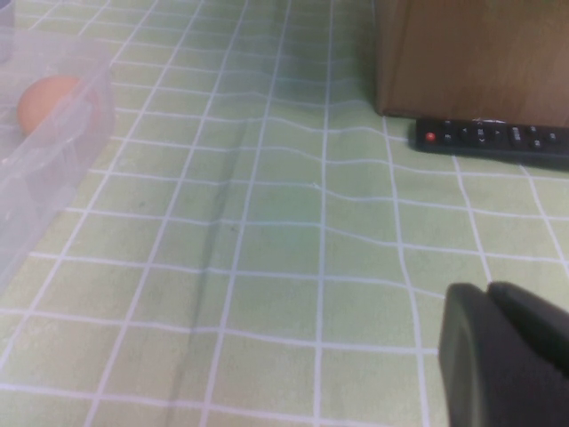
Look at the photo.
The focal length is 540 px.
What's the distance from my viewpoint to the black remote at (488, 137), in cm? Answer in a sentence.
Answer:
Looking through the camera, the black remote at (488, 137) is about 40.2 cm away.
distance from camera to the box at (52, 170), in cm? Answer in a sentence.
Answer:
From the viewpoint of this photo, the box at (52, 170) is 32.1 cm away.
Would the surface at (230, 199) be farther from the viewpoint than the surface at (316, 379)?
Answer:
yes
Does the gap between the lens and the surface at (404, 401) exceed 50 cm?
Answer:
no
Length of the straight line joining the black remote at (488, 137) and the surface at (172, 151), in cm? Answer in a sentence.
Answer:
The vector from the black remote at (488, 137) to the surface at (172, 151) has a length of 23.3 cm.
